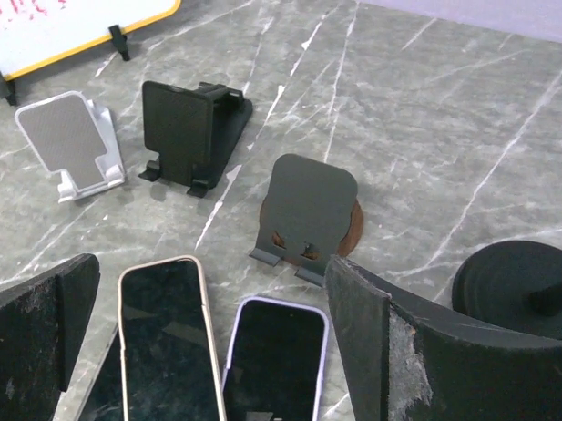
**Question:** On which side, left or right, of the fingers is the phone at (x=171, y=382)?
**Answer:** Horizontally, the phone at (x=171, y=382) is offset from the gripper to the left.

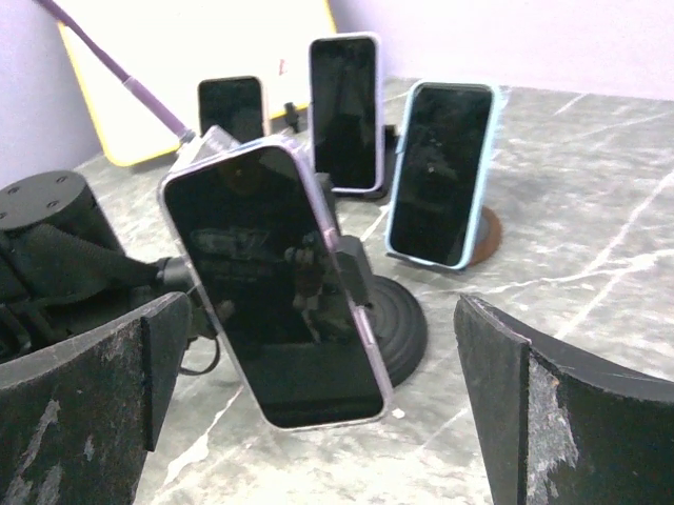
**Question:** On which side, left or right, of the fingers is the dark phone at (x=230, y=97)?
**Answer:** Horizontally, the dark phone at (x=230, y=97) is offset from the gripper to the left.

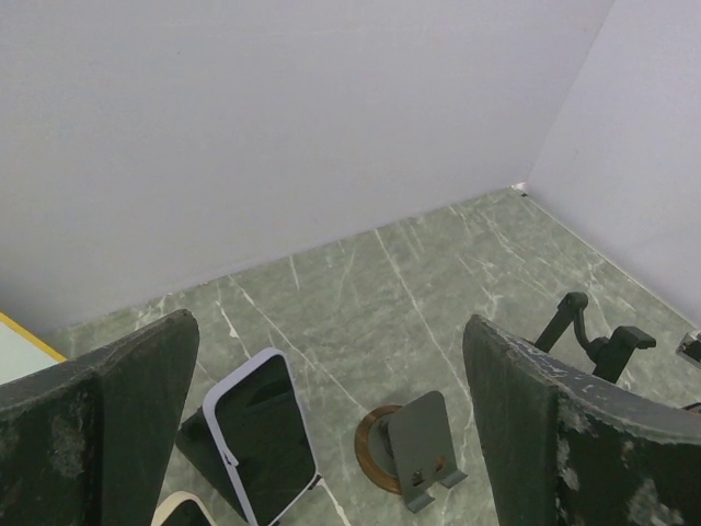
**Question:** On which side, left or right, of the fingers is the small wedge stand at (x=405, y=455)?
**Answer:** Horizontally, the small wedge stand at (x=405, y=455) is offset from the gripper to the right.

